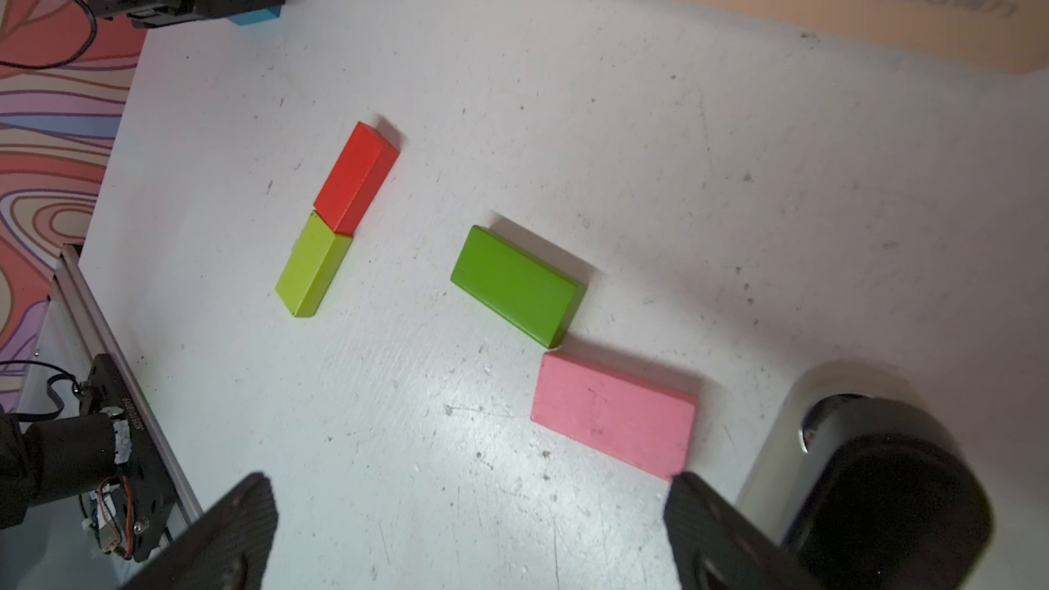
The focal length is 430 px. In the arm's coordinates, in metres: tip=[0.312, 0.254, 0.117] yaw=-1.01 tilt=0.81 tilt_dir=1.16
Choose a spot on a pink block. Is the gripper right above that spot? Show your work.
Pink block: at (613, 413)
Going straight down, the gripper lands at: (596, 425)
Offset right in the image ≈ 0.007 m
Offset up in the image ≈ 0.005 m
Image right, in the arm's axes = (cos(yaw), sin(yaw)) = (cos(-1.01), sin(-1.01)) = (0.532, -0.847)
Image up, in the arm's axes = (-sin(yaw), cos(yaw)) = (0.847, 0.532)
Move = offset right · image right + offset up · image up = 0.007 · (0.532, -0.847) + 0.005 · (0.847, 0.532) = (0.008, -0.003) m
New position = tip + move = (0.312, 0.254) + (0.008, -0.003) = (0.320, 0.251) m
Length of the move = √(0.008² + (-0.003)²) = 0.009 m
Lined up (within 0.02 m)? 0.009 < 0.02, so yes
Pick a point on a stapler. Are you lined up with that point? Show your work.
Stapler: at (865, 467)
Going straight down, the gripper lands at: (596, 425)
Offset right in the image ≈ 0.075 m
Offset up in the image ≈ 0.006 m (measured parallel to the ground, though from here the point appears below the landing spot)
Image right, in the arm's axes = (cos(yaw), sin(yaw)) = (cos(-1.01), sin(-1.01)) = (0.532, -0.847)
Image up, in the arm's axes = (-sin(yaw), cos(yaw)) = (0.847, 0.532)
Move = offset right · image right + offset up · image up = 0.075 · (0.532, -0.847) + 0.006 · (0.847, 0.532) = (0.045, -0.060) m
New position = tip + move = (0.312, 0.254) + (0.045, -0.060) = (0.357, 0.194) m
Length of the move = √(0.045² + (-0.060)²) = 0.075 m
Lined up (within 0.02 m)? 0.075 ≥ 0.02, so no
